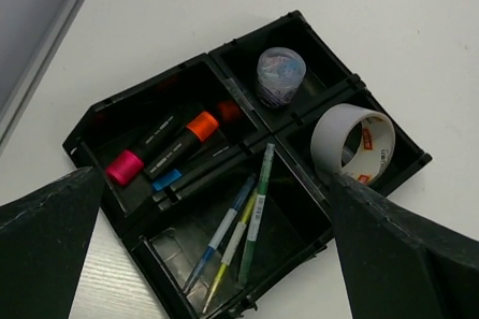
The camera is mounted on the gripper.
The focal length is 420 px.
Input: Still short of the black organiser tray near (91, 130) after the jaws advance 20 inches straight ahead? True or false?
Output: false
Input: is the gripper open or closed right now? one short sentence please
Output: the gripper is open.
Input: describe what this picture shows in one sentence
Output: a black organiser tray on a white table holds pink and orange highlighters, a few slim pens, a small translucent cup and a roll of tape.
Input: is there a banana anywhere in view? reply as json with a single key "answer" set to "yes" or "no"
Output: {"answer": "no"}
